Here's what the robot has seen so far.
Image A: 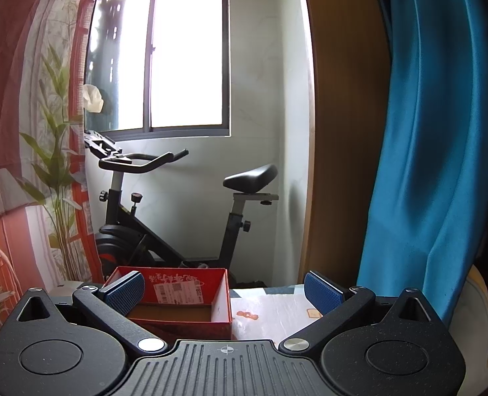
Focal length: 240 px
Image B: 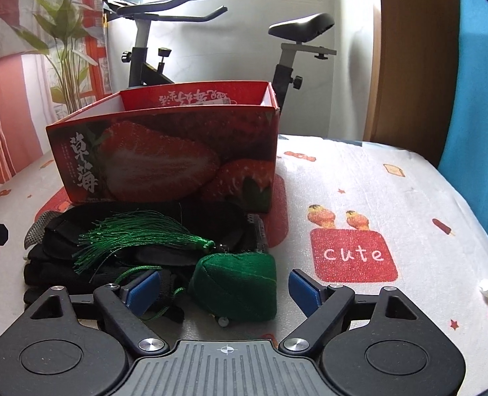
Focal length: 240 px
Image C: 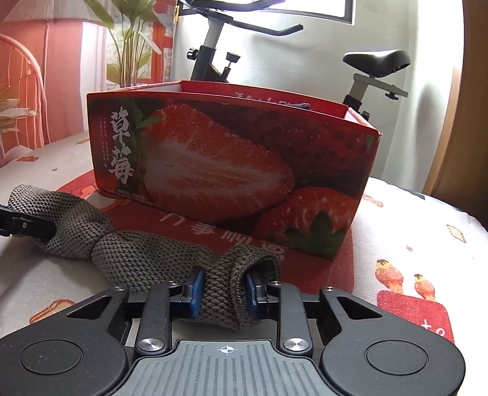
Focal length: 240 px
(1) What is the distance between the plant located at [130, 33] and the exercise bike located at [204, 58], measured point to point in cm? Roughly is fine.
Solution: ~35 cm
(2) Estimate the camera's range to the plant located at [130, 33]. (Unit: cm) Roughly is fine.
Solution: Around 56 cm.
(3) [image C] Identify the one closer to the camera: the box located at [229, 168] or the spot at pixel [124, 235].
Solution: the spot at pixel [124, 235]
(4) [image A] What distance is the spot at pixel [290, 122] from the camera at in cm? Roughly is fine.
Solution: About 109 cm from the camera.
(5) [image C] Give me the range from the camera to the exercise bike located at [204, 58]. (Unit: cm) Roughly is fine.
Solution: It's 86 cm away.
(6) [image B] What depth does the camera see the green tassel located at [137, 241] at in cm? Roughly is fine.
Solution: 20 cm, roughly.
